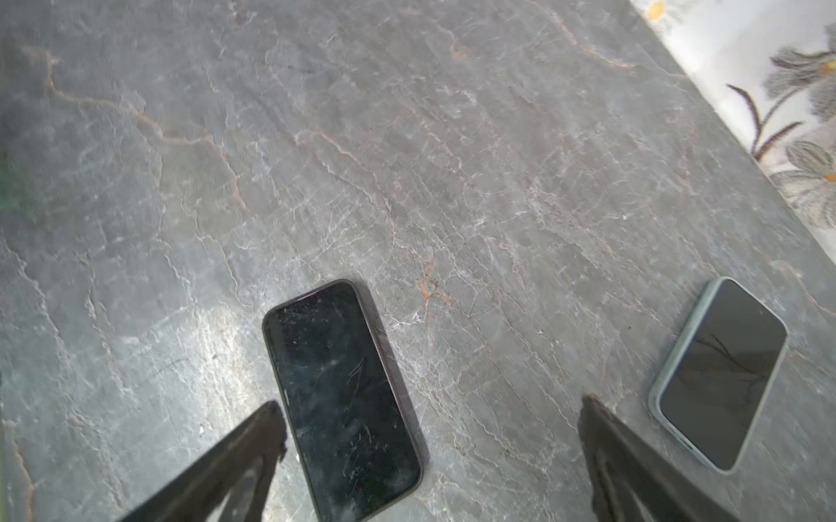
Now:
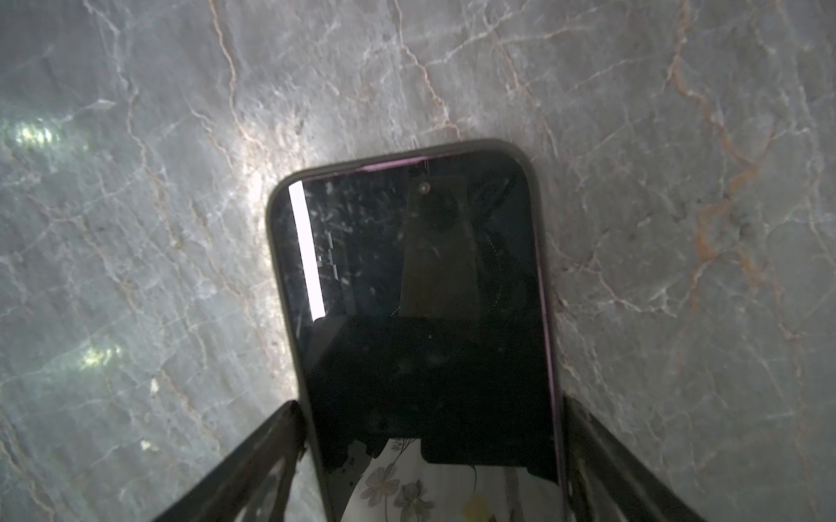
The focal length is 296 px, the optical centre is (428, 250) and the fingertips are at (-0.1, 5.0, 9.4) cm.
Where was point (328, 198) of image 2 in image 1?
[285, 313]
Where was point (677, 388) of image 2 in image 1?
[435, 350]
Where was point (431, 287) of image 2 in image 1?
[324, 338]
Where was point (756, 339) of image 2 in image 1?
[457, 321]
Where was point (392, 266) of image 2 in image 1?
[312, 331]
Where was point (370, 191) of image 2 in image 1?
[300, 307]
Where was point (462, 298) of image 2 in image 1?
[340, 336]
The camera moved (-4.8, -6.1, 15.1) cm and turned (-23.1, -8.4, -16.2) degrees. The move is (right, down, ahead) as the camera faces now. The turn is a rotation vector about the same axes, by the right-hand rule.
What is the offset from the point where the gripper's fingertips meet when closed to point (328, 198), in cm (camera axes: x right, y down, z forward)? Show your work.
Match in image 1: (285, 313)
Lens distortion: small, but non-square pixels can throw off triangulation
Estimated depth ≈ 8.6 cm
Right of the camera = (x − centre x) × depth ÷ focal length = (328 − 428) × 8.6 ÷ 296 = -2.9 cm
Down from the camera = (y − centre y) × depth ÷ focal length = (198 − 250) × 8.6 ÷ 296 = -1.5 cm
Offset = (right, down, depth) − fingertips = (-2.9, -1.5, 8.6) − (-0.1, 5.0, 9.4) = (-2.8, -6.5, -0.8) cm
Between the fingers? no
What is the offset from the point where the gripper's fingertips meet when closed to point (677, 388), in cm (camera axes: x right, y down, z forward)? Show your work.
Match in image 1: (435, 350)
Lens distortion: small
Corrected for the turn = (435, 350) rotated by (23.1, 8.4, 16.2) degrees = (467, 233)
Parallax in x = 467 − 677 = -210 px
Pixels from centre = 467 − 428 = 39 px
Depth = (focal length × move right − pixels from centre × move ahead) ÷ parallax = (296 × (-4.8) − 39 × 15.1) ÷ (-210) = (-1420.8 − 588.9) ÷ (-210) = -2009.7 ÷ (-210) = 9.6 cm
Right of the camera ≈ 8.0 cm
Down from the camera ≈ 4.2 cm
Offset = (right, down, depth) − fingertips = (8.0, 4.2, 9.6) − (-0.1, 5.0, 9.4) = (8.1, -0.8, 0.2) cm
Between the fingers? no
